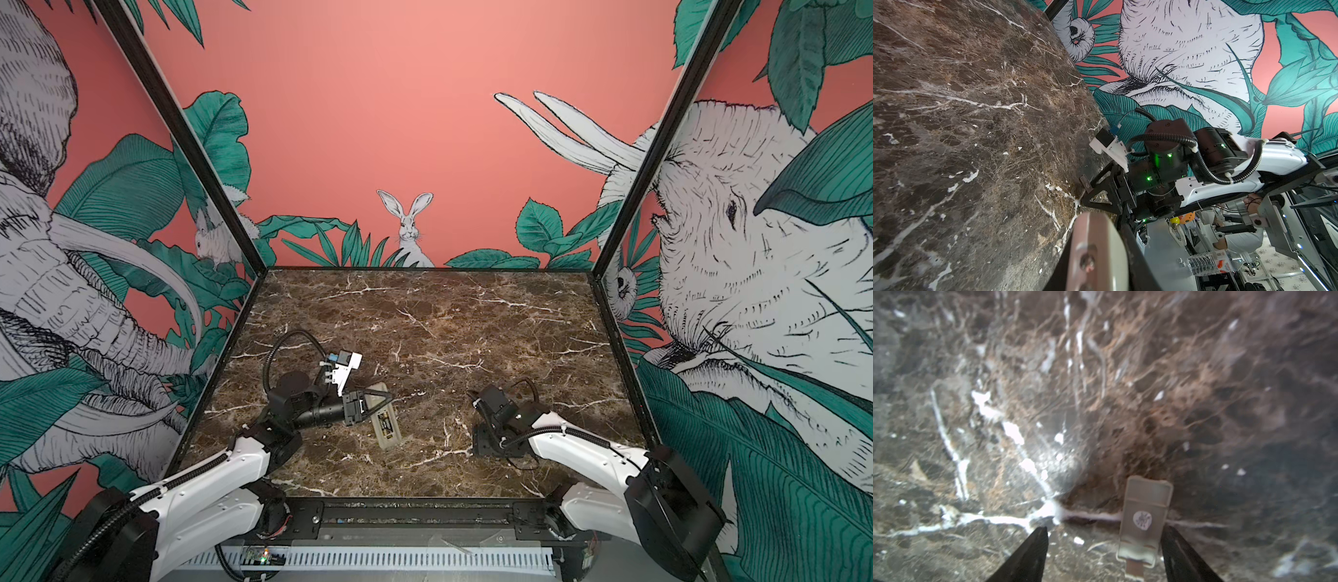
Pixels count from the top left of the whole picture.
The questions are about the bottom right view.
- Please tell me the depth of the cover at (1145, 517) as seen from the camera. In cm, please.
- 9.1 centimeters
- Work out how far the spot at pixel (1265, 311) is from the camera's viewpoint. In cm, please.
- 6.3 centimeters
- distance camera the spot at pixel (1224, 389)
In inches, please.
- 2.9 inches
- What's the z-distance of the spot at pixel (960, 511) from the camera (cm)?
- 12.0 centimeters
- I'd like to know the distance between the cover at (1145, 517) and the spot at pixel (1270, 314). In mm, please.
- 100 millimeters
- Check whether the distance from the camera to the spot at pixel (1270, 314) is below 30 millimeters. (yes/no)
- No
